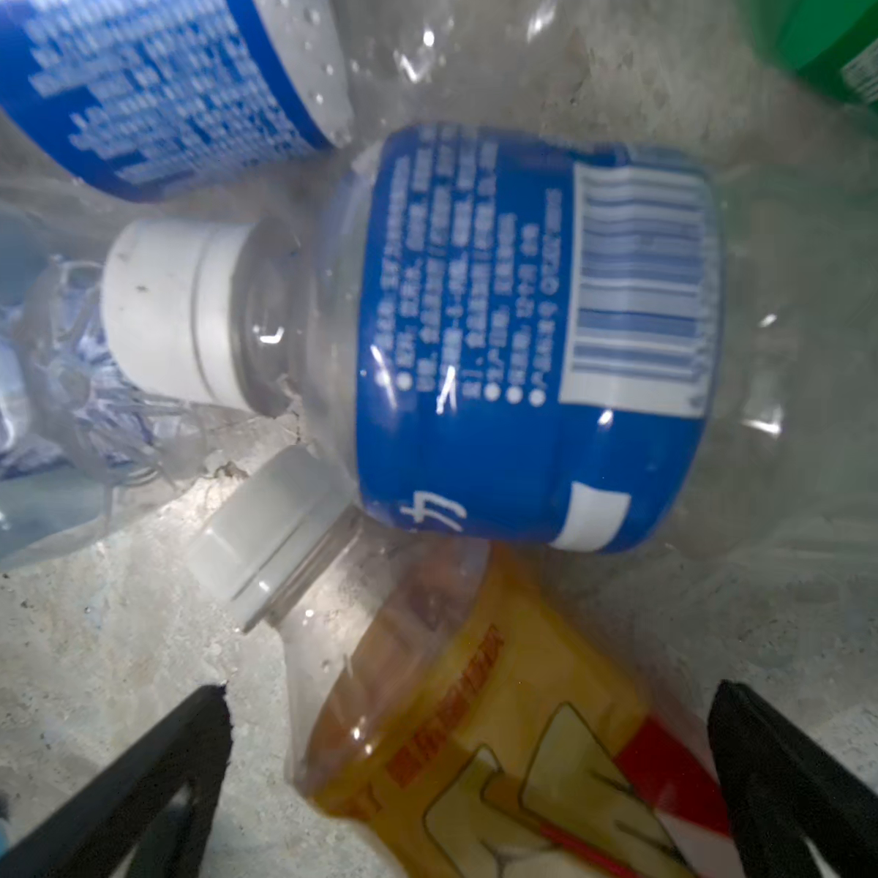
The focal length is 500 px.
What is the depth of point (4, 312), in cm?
7.5
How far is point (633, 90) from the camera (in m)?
0.112
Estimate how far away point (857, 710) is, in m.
0.137
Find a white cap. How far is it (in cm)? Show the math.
Pixel: (253, 543)
Edges: (227, 501), (303, 561)
Apparent span = √((303 - 227)² + (561 - 501)²) = 97 px
Actual span ≈ 1.7 cm
Depth = focal length · actual span / apparent span = 500 · 1.7 / 97 = 8.8 cm
